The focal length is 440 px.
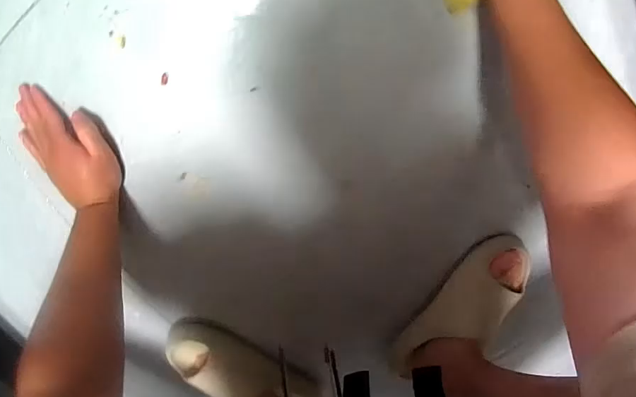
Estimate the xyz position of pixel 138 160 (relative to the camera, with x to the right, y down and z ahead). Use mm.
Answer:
(-194, -36, 438)

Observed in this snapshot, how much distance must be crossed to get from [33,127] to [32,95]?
0.034m

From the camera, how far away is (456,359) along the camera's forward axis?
50.1cm

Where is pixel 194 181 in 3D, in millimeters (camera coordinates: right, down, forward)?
(-132, -16, 449)

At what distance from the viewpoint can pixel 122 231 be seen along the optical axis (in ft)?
1.573

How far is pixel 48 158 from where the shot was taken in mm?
398

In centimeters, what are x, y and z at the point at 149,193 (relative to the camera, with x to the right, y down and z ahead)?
(-18.6, -0.2, 45.6)

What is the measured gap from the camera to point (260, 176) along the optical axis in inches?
17.81

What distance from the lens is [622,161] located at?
22.3 cm

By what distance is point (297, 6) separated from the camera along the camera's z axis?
368 mm

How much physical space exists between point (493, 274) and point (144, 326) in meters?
0.461

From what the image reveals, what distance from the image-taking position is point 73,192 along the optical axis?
39.9 cm

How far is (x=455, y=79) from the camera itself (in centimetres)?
41.0

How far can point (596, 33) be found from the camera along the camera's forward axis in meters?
0.396
